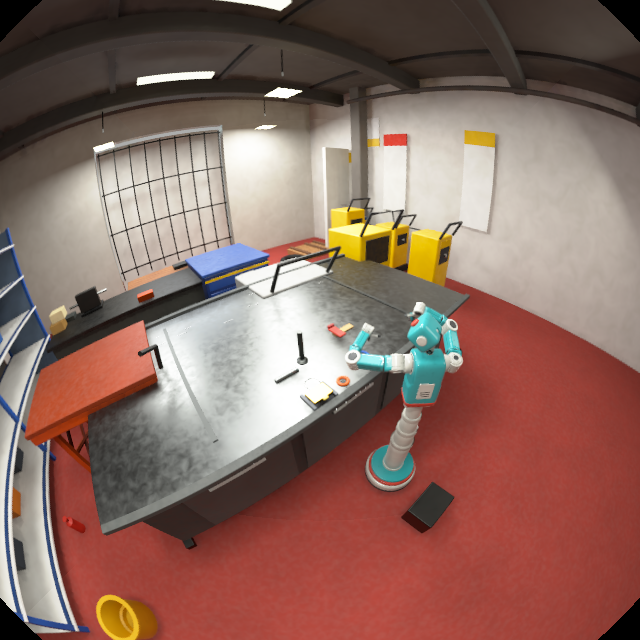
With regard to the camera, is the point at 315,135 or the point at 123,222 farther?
the point at 315,135

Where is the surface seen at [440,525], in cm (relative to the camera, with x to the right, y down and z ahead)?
(88.8, 151.5, 130.2)

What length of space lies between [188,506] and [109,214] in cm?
614.3

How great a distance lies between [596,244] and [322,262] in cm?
456.8

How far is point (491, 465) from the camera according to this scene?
1631 mm

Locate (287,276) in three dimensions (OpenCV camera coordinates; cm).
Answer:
(-35.2, -47.2, 272.7)

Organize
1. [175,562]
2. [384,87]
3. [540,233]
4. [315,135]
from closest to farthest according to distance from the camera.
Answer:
1. [175,562]
2. [540,233]
3. [384,87]
4. [315,135]

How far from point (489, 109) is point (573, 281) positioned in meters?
3.34

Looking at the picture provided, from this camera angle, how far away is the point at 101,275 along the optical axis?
4.24 m

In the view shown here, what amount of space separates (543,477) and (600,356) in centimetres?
310.2

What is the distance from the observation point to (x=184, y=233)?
219.45 inches

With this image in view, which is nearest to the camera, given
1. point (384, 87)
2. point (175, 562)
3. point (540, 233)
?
point (175, 562)

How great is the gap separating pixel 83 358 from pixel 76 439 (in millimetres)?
1356

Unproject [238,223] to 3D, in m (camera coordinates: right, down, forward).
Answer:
(-2.128, -2.519, 6.113)

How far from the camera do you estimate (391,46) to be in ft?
7.00

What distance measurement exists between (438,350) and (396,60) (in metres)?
4.80

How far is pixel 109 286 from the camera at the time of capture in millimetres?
4464

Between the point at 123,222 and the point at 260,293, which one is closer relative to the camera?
the point at 260,293

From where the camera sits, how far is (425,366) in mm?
1079

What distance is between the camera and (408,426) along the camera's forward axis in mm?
1327

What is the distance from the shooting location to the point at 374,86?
157.86 inches

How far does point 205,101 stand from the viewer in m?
4.00

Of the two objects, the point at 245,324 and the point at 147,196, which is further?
the point at 147,196
